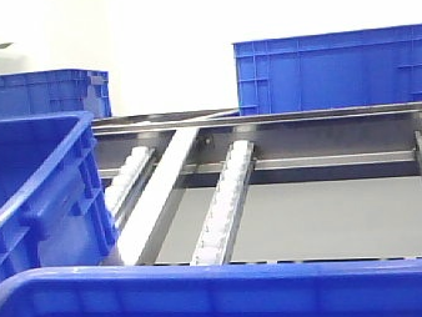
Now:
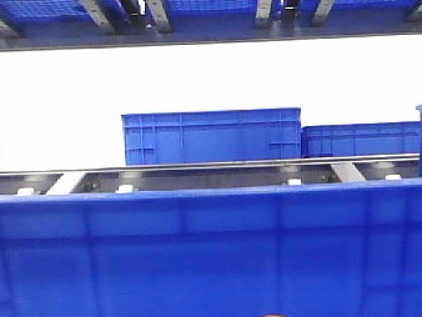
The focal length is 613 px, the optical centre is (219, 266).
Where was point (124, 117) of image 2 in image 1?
[235, 46]
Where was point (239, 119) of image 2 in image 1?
[363, 40]
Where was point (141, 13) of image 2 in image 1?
out of view
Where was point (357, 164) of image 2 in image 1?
out of view
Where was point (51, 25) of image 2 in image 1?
out of view
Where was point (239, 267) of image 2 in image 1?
out of view
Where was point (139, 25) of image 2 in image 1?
out of view
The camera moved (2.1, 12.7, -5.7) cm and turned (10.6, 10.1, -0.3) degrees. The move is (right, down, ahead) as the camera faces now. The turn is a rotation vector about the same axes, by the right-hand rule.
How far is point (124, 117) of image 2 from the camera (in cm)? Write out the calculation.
Match in image 1: (235, 46)
Lens distortion: small
With the camera's turn undone = (235, 46) rotated by (-10.6, -10.1, 0.3) degrees = (129, 166)
Parallax in y = 166 - 117 = 49 px
Pixels from centre = 166 - 266 = -100 px
Depth = (focal length * move down - pixels from centre * move ahead) / parallax = (613 * 12.7 - (-100) * (-5.7)) / 49 = (7785.1 - 570) / 49 = 7215.1 / 49 = 147.2 cm
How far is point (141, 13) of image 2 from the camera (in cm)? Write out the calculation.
Match in image 1: out of view, so can't triangulate
Depth by eye: about 184.6 cm
